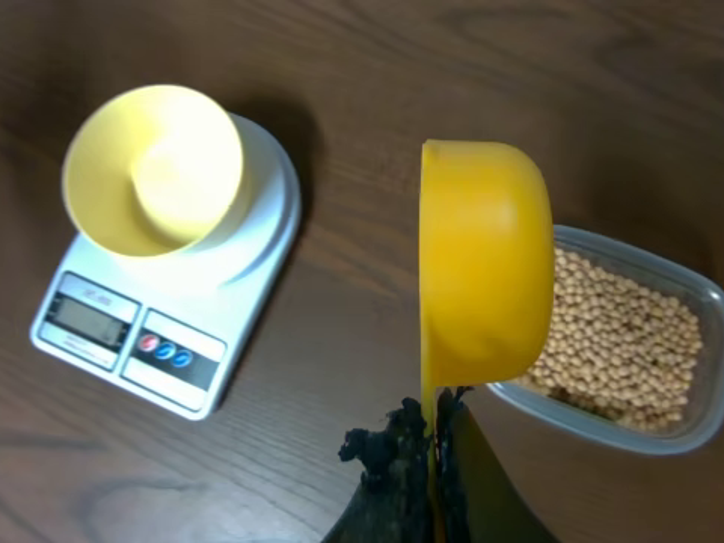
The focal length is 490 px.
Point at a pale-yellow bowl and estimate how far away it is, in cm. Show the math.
Position in the image: (154, 180)
Endpoints: (140, 87), (166, 254)
Span in the image = sqrt((166 - 140)^2 + (254 - 87)^2) = 169 px
Physical span ≈ 11.2 cm
Distance = focal length * physical span / span in the image = 490 * 11.2 / 169 = 32.5 cm
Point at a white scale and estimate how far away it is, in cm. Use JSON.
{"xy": [144, 322], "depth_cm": 35.9}
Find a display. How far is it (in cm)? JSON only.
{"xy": [77, 315], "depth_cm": 36.2}
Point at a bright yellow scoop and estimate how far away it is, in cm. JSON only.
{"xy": [486, 257], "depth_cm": 9.5}
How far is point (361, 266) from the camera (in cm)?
38.4
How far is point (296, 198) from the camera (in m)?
0.374
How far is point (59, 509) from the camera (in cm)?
35.4
